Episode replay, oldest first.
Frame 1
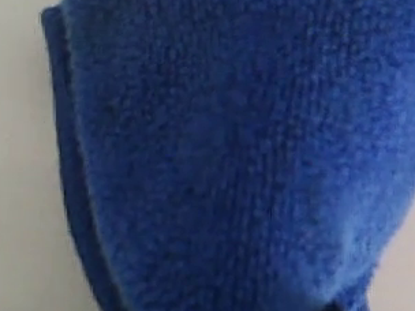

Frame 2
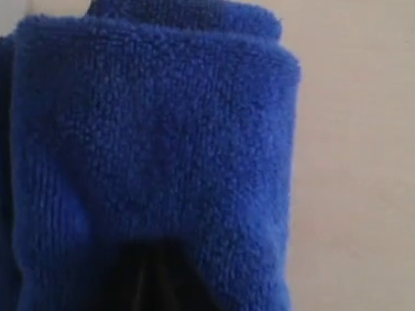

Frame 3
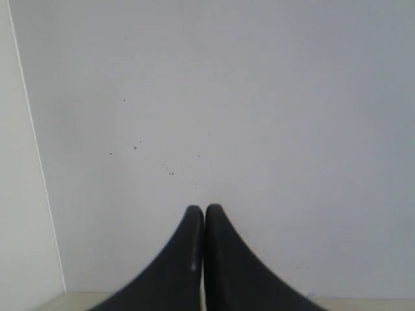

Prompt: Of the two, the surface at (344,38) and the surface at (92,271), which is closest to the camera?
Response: The surface at (344,38) is in front.

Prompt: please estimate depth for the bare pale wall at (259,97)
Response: The bare pale wall at (259,97) sits about 59 cm away.

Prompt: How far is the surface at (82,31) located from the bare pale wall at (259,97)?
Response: It comes to 38 cm.

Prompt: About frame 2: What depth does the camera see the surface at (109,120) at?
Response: Close to 10 cm.

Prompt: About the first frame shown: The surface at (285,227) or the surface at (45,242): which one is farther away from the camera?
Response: Probably the surface at (45,242).

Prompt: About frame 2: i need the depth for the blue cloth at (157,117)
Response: I'd say 10 cm.

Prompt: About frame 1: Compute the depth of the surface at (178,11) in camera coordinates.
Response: Around 9 cm.

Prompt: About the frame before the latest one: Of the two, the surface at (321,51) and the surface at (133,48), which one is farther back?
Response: The surface at (321,51) is further away.

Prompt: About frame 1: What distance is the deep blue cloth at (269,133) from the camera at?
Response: About 9 cm from the camera.

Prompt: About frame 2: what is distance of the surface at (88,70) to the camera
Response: Close to 10 cm.

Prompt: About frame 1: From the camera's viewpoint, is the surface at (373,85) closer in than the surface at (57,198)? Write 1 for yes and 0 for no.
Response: 1

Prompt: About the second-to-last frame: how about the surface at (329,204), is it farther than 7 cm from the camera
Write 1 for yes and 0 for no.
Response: 1

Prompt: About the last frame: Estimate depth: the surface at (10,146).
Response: The depth is 66 cm.

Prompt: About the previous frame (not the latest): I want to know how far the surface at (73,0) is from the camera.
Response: It's 15 cm away.

